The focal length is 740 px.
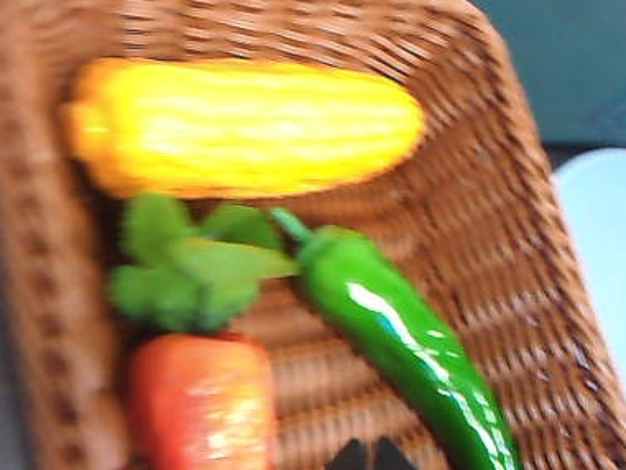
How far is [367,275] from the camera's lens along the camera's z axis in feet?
0.84

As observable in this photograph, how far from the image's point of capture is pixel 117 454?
19.0 centimetres

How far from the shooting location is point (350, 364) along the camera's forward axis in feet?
0.92

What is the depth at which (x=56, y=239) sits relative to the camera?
0.19m

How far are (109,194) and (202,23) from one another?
0.07 meters

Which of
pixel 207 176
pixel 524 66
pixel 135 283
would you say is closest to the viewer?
pixel 135 283

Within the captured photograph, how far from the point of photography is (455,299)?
11.92 inches

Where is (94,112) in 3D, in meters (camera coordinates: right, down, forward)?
(-0.062, -0.035, 0.225)

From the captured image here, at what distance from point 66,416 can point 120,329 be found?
0.05 meters

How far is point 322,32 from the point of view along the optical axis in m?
0.29

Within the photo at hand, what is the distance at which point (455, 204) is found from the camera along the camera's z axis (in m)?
0.31

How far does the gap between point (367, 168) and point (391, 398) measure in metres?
0.09

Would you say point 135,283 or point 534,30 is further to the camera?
point 534,30

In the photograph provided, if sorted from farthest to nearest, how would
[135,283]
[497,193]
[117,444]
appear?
[497,193]
[135,283]
[117,444]

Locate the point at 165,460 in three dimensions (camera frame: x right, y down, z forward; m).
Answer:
(-0.041, 0.063, 0.209)

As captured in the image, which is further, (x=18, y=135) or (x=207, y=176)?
(x=207, y=176)

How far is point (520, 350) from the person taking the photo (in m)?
0.28

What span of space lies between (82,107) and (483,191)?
155 millimetres

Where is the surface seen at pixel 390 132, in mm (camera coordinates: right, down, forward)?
(29, -38, 278)

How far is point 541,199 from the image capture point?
0.28 m

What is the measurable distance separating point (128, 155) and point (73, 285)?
4.7 centimetres

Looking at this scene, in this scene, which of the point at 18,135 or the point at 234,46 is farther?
the point at 234,46

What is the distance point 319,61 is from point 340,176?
5.2 cm
